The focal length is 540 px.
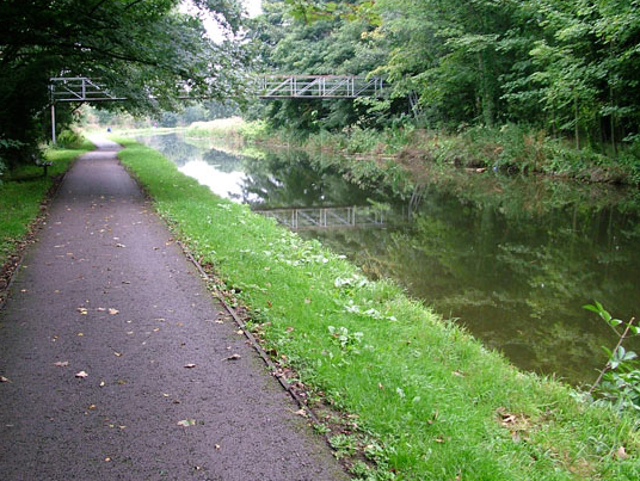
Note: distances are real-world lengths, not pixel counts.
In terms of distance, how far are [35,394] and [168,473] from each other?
1497 mm

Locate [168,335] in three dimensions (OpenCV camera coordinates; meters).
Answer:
(-1.44, 0.90, 5.12)

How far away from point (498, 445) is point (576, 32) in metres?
16.7

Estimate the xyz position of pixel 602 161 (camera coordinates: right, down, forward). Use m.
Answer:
(9.75, -2.75, 19.27)

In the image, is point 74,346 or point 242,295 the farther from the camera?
point 242,295

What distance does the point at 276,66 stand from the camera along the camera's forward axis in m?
48.2

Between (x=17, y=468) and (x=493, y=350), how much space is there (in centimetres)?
463

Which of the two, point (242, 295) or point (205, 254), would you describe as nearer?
point (242, 295)

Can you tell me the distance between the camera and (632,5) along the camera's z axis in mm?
15451

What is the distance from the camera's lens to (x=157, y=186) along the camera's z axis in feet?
51.4

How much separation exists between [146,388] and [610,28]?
638 inches

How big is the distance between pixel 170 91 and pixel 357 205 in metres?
6.46

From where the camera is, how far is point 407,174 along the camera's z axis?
24204 millimetres

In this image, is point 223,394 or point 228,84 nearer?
point 223,394

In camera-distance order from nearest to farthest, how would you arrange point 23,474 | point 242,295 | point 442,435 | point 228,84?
point 23,474
point 442,435
point 242,295
point 228,84

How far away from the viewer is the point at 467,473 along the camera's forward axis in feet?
10.7

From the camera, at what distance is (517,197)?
17.3 meters

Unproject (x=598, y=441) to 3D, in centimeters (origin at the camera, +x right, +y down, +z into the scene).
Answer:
(198, 143, 407)

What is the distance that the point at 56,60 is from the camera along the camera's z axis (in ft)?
50.2

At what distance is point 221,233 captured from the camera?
30.5 ft

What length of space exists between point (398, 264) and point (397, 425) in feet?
20.0

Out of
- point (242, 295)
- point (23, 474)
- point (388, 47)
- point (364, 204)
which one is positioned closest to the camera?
point (23, 474)

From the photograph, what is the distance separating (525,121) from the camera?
24780 mm
